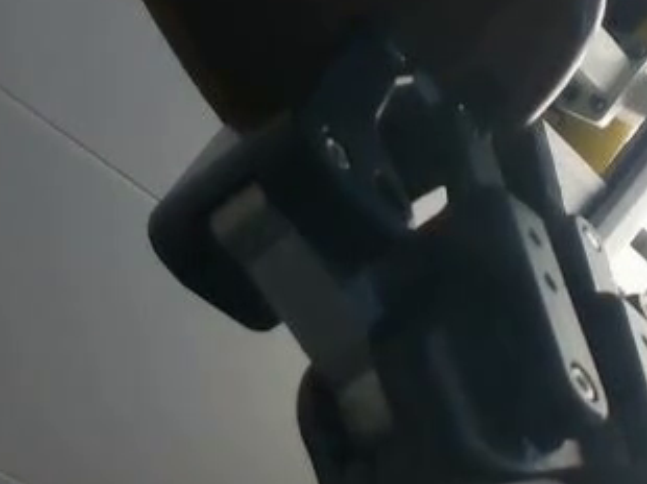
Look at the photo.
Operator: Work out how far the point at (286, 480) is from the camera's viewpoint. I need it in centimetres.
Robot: 187 centimeters
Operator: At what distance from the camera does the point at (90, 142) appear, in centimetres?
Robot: 153 centimeters
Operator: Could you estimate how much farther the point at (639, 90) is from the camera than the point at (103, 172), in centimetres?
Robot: 88 centimeters
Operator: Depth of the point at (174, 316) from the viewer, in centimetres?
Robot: 167 centimeters
